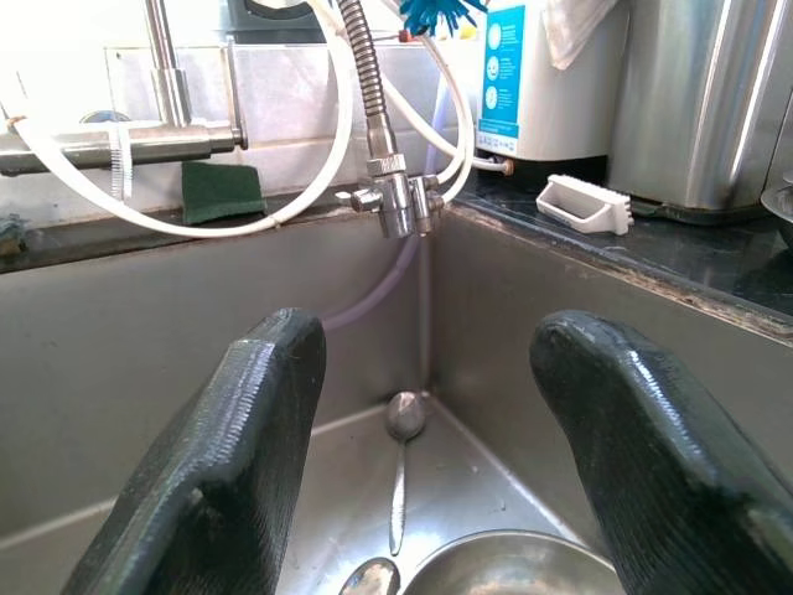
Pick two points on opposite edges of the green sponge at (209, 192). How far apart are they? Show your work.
Real size ≈ 6.0 cm
Edge pixels: (182, 192), (260, 192)
Apparent size = 260 - 182 = 78 px
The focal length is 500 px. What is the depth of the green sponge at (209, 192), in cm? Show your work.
Depth = focal length × real size / apparent size = 500 × 6.0 / 78 = 38.5 cm
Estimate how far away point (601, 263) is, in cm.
30.2
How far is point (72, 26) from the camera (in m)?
0.35
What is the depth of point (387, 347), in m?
0.49
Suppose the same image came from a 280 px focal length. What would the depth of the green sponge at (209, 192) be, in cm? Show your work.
Depth = focal length × real size / apparent size = 280 × 6.0 / 78 = 21.5 cm
